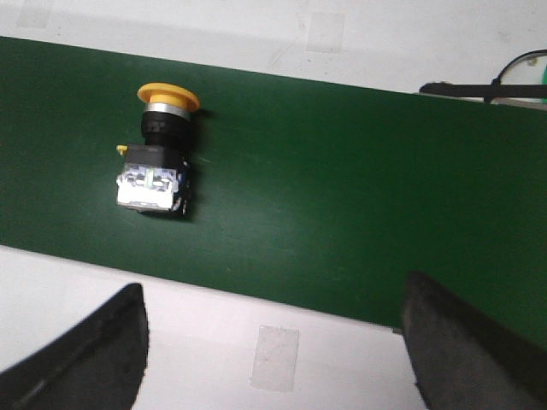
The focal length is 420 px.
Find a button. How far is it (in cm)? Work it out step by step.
Pixel: (158, 149)
Edges: (149, 211), (163, 83)
Size in pixels = √((163 - 149)² + (211 - 83)²) = 129 px
Actual size ≈ 7.7 cm
Depth = focal length · actual size / size in pixels = 420 · 7.7 / 129 = 25.1 cm
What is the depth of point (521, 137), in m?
0.267
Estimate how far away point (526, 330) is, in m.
0.239
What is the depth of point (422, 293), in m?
0.100
